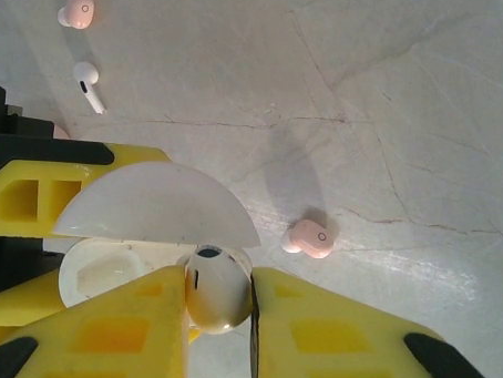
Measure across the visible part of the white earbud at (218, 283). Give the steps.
Real span ≈ 1.6 cm
Edge pixels: (217, 247), (220, 331)
Span in the image = √((220 - 217)² + (331 - 247)²) = 84 px
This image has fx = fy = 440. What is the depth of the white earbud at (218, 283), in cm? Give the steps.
Depth = focal length · real span / span in the image = 440 · 1.6 / 84 = 8.4 cm
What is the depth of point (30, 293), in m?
0.118
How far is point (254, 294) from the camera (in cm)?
7.9
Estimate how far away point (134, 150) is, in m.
0.117
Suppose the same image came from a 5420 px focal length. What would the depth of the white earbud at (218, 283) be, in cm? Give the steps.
Depth = focal length · real span / span in the image = 5420 · 1.6 / 84 = 103.2 cm
